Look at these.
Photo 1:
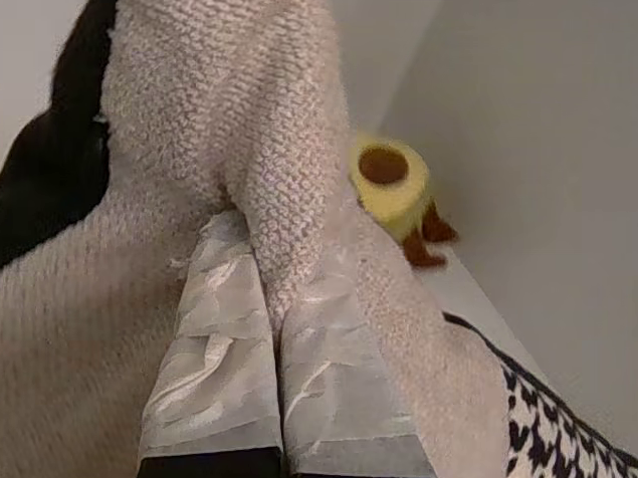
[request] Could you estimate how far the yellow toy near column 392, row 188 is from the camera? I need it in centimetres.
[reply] ~76.4cm.
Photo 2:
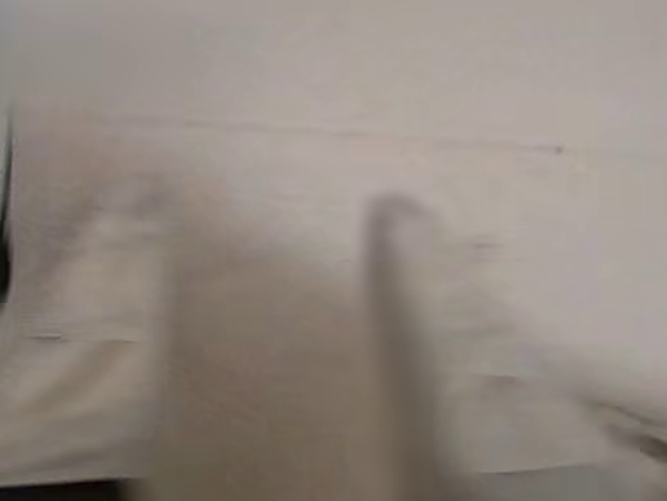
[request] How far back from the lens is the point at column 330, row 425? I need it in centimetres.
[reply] ~37.3cm.
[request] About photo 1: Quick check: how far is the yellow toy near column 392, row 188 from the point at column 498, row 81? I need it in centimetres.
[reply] ~15.4cm.
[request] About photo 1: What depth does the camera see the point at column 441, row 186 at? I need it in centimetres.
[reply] ~83.9cm.
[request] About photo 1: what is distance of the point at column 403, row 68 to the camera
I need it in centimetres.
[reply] ~85.8cm.
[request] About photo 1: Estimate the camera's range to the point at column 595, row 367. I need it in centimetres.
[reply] ~67.6cm.
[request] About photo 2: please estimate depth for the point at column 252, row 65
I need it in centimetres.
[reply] ~44.1cm.
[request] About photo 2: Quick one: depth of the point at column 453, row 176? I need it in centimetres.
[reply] ~49.8cm.
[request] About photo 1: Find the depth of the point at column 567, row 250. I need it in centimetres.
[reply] ~69.4cm.
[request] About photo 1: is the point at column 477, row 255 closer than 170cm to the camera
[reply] Yes.
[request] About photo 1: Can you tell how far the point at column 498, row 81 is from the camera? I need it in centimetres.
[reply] ~74.9cm.
